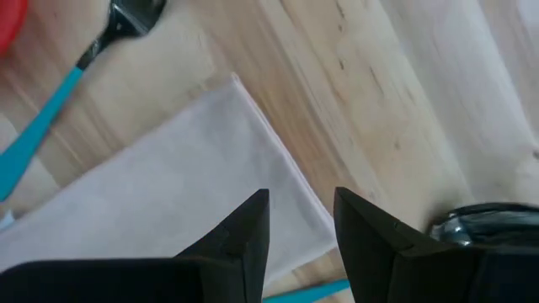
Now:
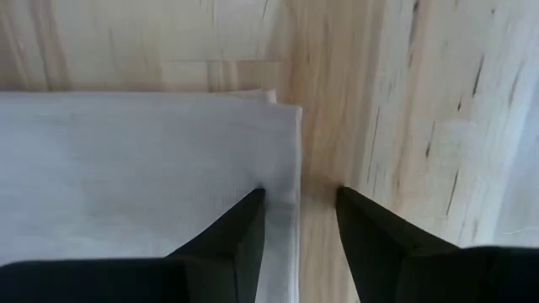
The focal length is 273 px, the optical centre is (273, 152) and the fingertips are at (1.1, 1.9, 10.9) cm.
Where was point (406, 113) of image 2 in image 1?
[314, 52]
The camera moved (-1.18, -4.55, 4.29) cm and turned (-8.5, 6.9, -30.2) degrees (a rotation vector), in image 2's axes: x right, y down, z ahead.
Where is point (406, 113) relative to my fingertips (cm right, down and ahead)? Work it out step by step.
In image 1: (314, 52)
Lens distortion: small
With the camera's turn undone = (314, 52) rotated by (8.5, -6.9, 30.2) degrees = (341, 36)
Disparity in y = 36 − 113 = -77 px
Pixels from centre = 36 − 152 = -116 px
Depth = (focal length × move down − pixels from centre × move ahead) ÷ disparity = (273 × (-4.55) − (-116) × 4.29) ÷ (-77) = (-1242.15 − (-497.64)) ÷ (-77) = -744.51 ÷ (-77) = 9.7 cm
Right of the camera = (x − centre x) × depth ÷ focal length = (406 − 273) × 9.7 ÷ 273 = 4.7 cm
Down from the camera = (y − centre y) × depth ÷ focal length = (113 − 152) × 9.7 ÷ 273 = -1.4 cm
Offset = (right, down, depth) − fingertips = (4.7, -1.4, 9.7) − (1.1, 1.9, 10.9) = (3.6, -3.3, -1.2) cm
Is that point where the fingertips would close? no
